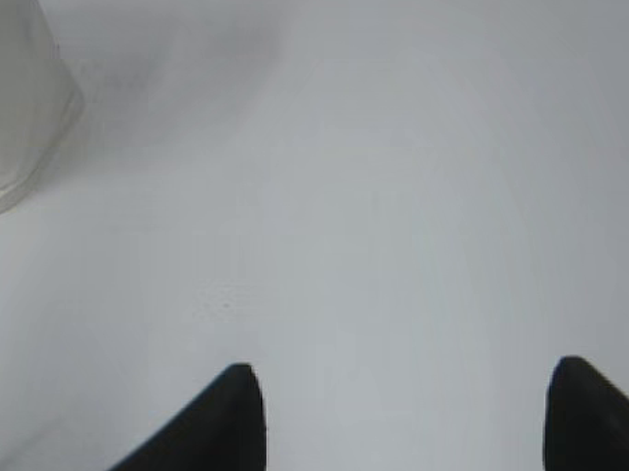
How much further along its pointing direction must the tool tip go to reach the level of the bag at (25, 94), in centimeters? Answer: 31.5 centimeters forward.
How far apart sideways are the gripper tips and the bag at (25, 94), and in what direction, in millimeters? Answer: From here, 219 millimeters to the left.
